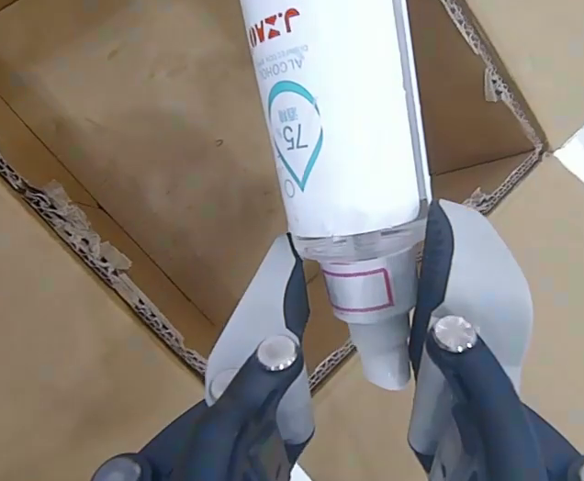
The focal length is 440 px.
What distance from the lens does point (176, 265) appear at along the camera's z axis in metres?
0.358

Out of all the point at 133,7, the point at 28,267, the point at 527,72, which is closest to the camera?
the point at 28,267

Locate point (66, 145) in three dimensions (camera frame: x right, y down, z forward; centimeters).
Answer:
(-15.9, -6.3, 34.1)

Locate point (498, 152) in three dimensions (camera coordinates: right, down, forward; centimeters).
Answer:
(14.2, -5.7, 30.0)

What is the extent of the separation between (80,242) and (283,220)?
0.590 feet

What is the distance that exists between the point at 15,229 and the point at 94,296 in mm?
41

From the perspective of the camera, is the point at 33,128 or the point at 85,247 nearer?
the point at 85,247

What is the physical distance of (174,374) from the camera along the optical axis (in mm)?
216

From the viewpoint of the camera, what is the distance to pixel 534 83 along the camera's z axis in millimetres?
267

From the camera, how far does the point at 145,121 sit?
0.352 metres

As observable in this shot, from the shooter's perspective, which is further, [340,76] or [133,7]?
[133,7]

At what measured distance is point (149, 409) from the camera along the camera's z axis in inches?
8.39

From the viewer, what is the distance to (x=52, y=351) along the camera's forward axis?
0.204 metres

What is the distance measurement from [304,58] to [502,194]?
192mm

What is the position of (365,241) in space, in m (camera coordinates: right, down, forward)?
(0.017, 0.002, 0.114)

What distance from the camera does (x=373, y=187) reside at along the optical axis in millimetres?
111

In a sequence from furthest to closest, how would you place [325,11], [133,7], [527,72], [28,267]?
[133,7]
[527,72]
[28,267]
[325,11]

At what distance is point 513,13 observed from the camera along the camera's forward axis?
0.865 feet

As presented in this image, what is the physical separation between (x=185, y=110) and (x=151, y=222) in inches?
3.50

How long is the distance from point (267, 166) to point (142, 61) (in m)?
0.120

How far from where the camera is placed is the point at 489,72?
26.2 centimetres

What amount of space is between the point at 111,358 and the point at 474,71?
0.253 meters
